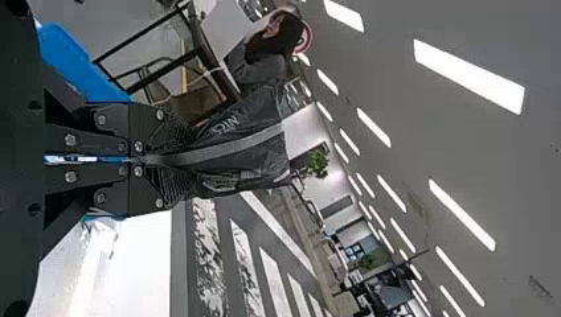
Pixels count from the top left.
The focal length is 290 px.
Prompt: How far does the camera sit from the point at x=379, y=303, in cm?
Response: approximately 732.2 cm

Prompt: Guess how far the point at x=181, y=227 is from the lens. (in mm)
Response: approximately 2257 mm

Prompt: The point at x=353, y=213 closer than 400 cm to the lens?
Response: no

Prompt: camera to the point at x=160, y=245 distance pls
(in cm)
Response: approximately 58.5 cm

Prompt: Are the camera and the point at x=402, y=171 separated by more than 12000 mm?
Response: no

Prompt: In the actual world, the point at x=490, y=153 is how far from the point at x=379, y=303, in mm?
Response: approximately 5930 mm

